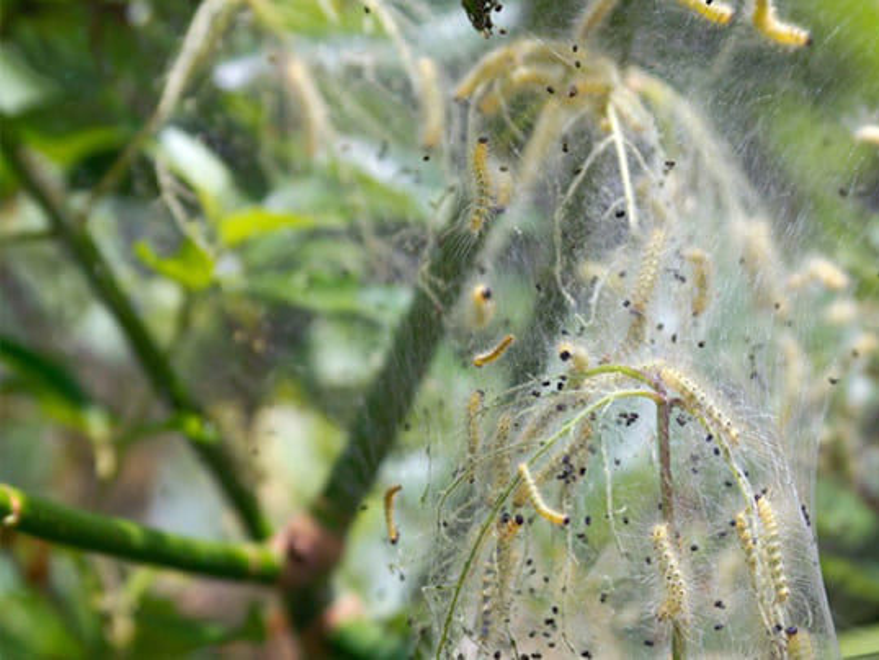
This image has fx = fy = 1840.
**Question:** gripper aperture needed for the green stem @ (388, 404)?
**Answer:** ~0.7 centimeters

**Question:** Tell me how far into the scene the green stem @ (388, 404) sits, measured from the camera.
**Answer:** ~27.7 centimeters

